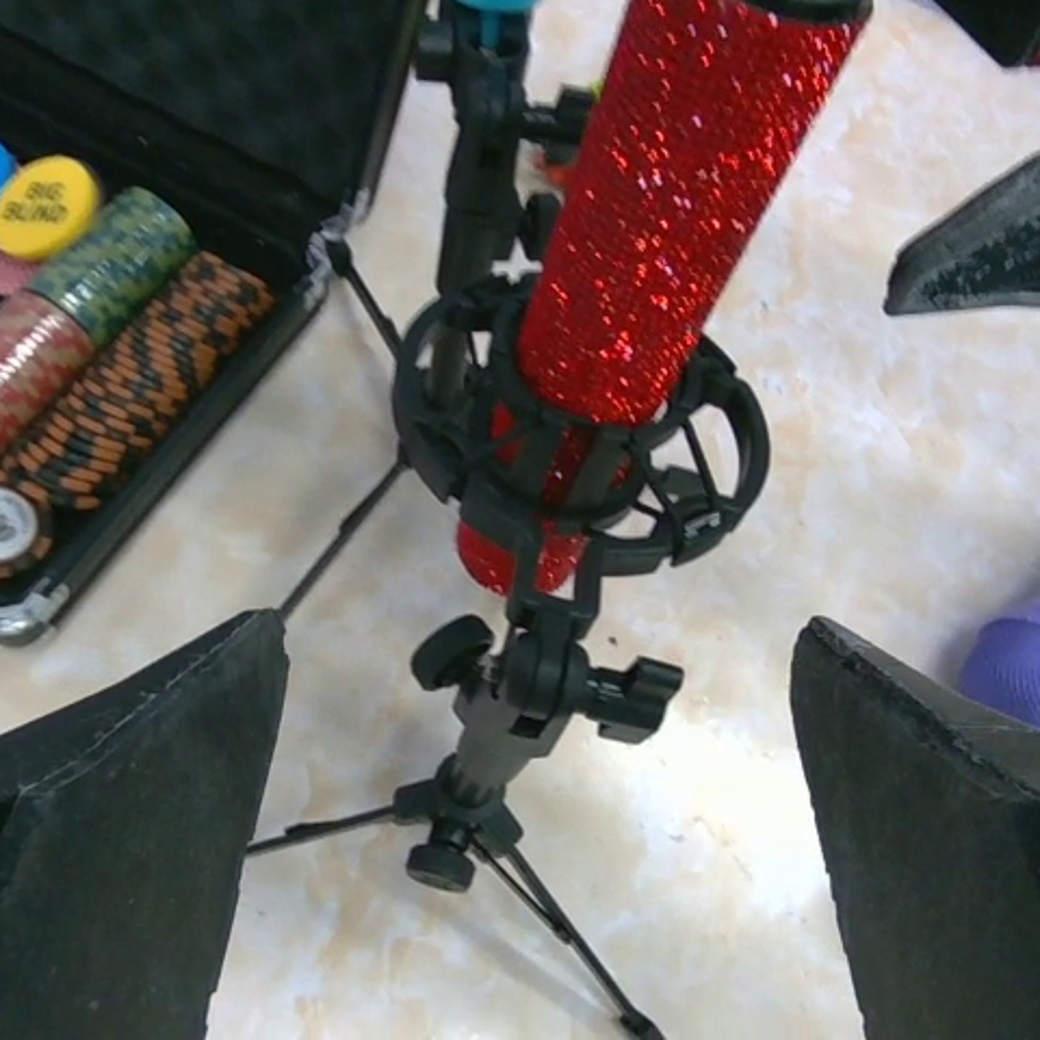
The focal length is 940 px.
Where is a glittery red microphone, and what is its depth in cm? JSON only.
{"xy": [726, 66], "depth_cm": 15.5}
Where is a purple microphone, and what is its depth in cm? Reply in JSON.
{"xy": [1038, 651], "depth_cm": 37.9}
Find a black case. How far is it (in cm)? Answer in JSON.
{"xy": [224, 102], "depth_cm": 41.3}
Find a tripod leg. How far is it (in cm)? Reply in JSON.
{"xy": [529, 887], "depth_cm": 33.6}
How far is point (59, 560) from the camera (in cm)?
34.0
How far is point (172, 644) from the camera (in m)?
0.365
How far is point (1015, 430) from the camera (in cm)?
48.7
